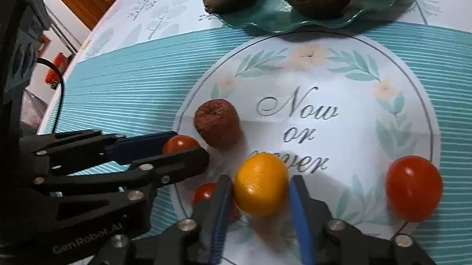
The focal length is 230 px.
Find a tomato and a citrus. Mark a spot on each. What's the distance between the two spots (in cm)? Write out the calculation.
Tomato: pixel (181, 143), depth ~ 15.0 cm
Citrus: pixel (259, 190), depth ~ 11.4 cm
Gap in the image plane ~ 5.7 cm
Depth gap = 15.0 - 11.4 = 3.6 cm
Total distance = sqrt(gap in the image plane**2 + depth gap**2) = sqrt(5.7**2 + 3.6**2) = 6.7 cm
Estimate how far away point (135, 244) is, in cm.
6.8
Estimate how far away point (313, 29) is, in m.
0.190
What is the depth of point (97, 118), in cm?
24.3
